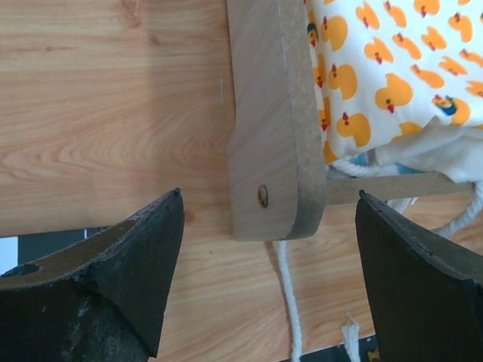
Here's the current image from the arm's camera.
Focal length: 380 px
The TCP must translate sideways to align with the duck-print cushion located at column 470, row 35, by 106 mm to the right.
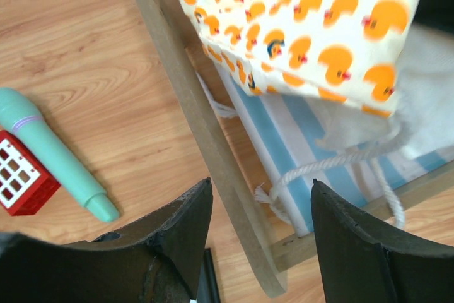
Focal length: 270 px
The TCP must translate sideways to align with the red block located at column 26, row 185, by 292 mm to the left.
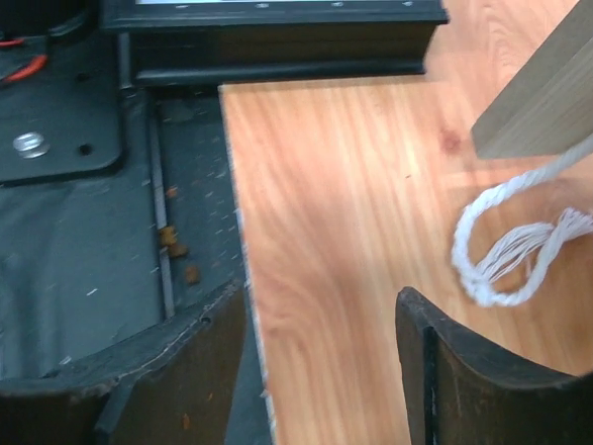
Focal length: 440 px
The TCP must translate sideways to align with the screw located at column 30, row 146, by 133 mm to the left.
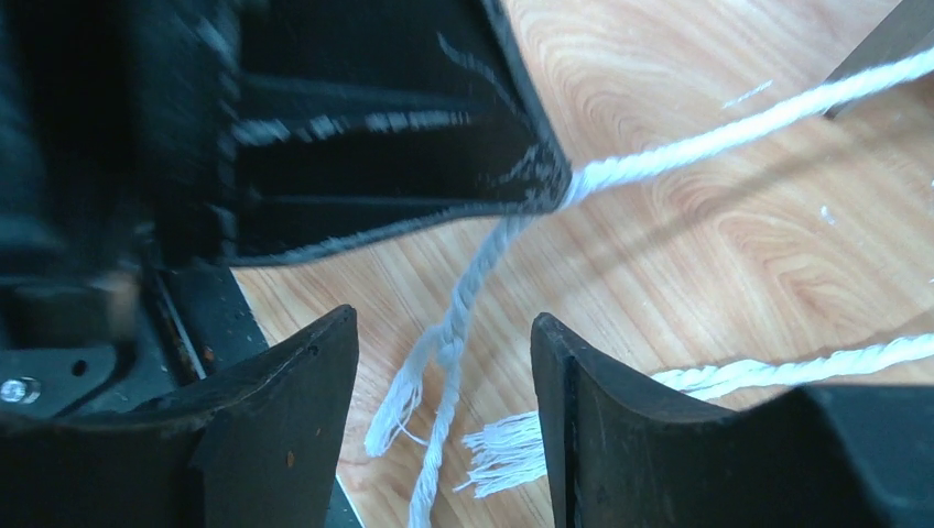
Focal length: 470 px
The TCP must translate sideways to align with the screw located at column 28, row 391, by 160 mm to the left.
